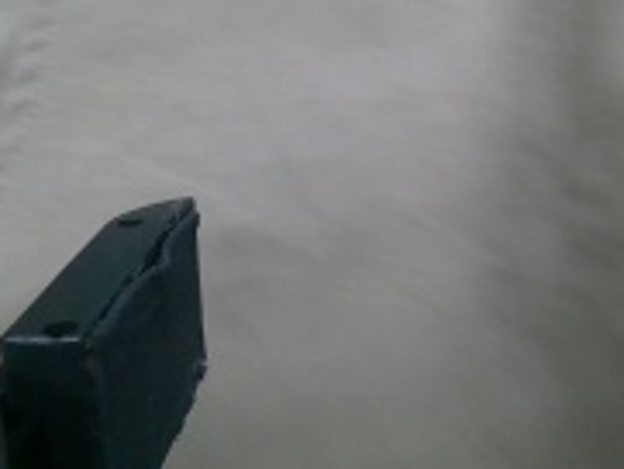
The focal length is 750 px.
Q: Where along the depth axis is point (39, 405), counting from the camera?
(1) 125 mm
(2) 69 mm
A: (2)
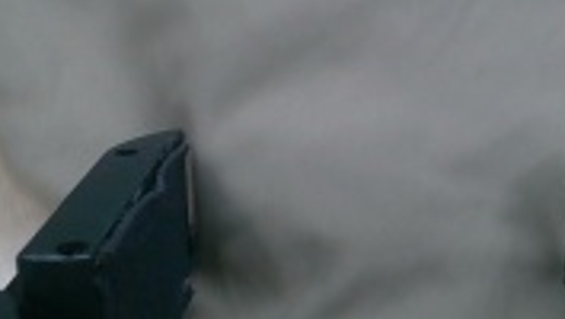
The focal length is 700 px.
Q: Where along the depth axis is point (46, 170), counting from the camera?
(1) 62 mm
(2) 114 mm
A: (2)
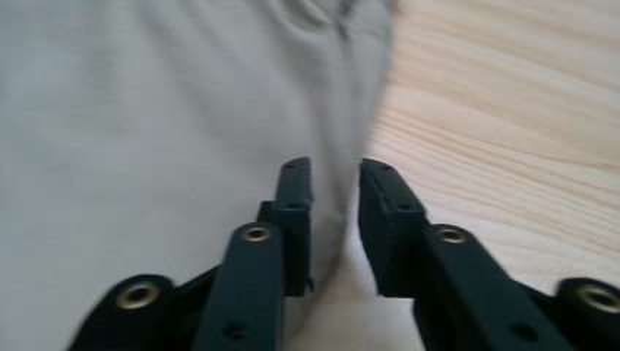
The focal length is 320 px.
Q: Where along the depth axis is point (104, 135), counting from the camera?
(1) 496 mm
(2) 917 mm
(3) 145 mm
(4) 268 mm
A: (3)
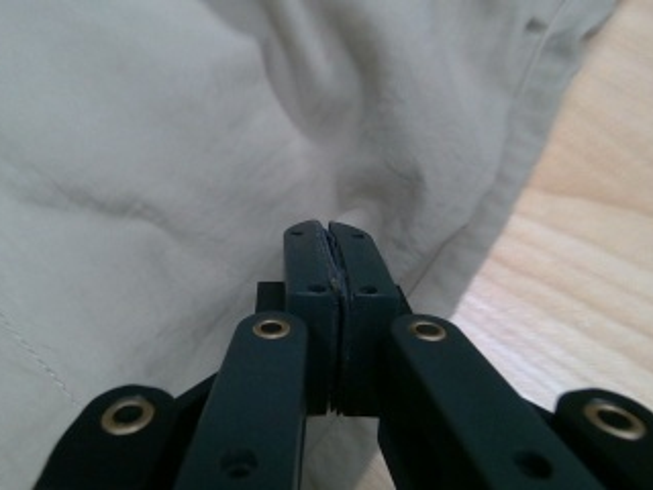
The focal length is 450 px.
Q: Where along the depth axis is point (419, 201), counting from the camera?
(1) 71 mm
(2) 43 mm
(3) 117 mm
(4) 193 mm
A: (3)
